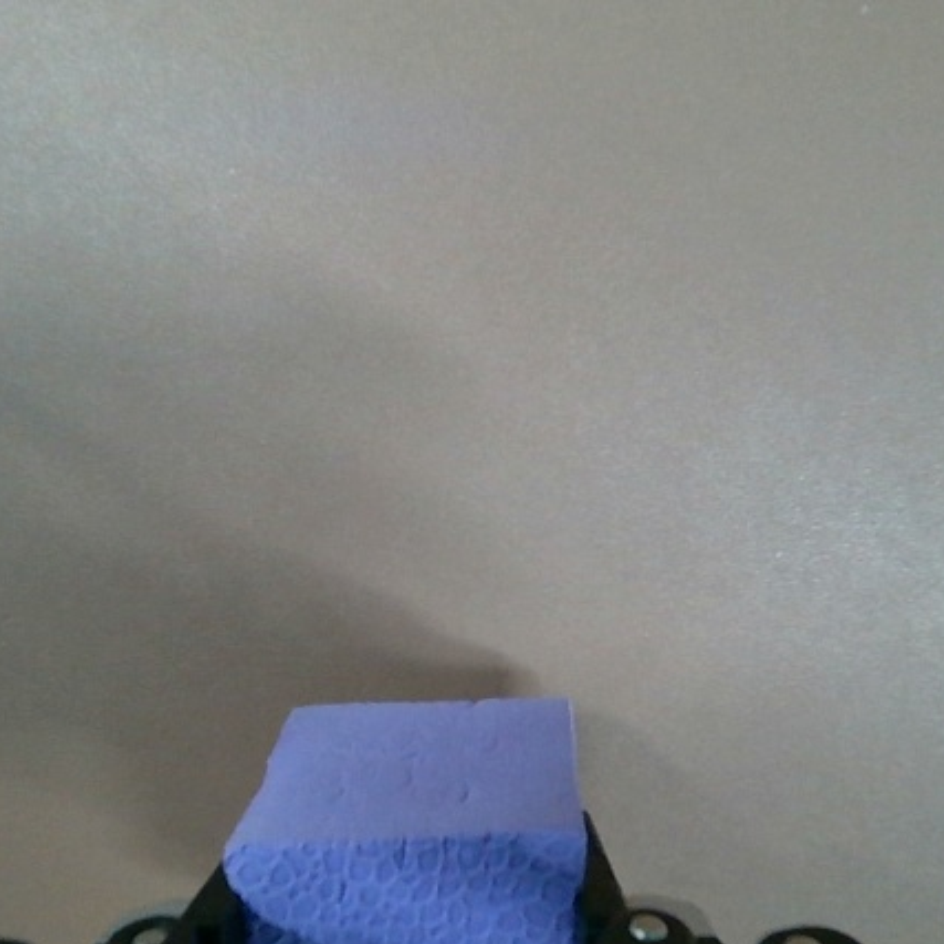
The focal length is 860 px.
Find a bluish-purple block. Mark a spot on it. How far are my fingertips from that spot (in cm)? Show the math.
Where the fingertips would meet: at (421, 845), depth ≈ 16.4 cm
Bluish-purple block: at (407, 852), depth ≈ 13.0 cm
Forward = object depth − fingertip depth = 13.0 − 16.4 = -3.4 cm
Right of the fingertips ≈ 0.0 cm
Down from the fingertips ≈ -1.1 cm
Straight-line distance = √(forward² + right² + down²) = √((-3.4)² + 0.0² + (-1.1)²) = 3.6 cm
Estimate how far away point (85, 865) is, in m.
0.209
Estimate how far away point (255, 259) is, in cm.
19.2
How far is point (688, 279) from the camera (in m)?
0.191
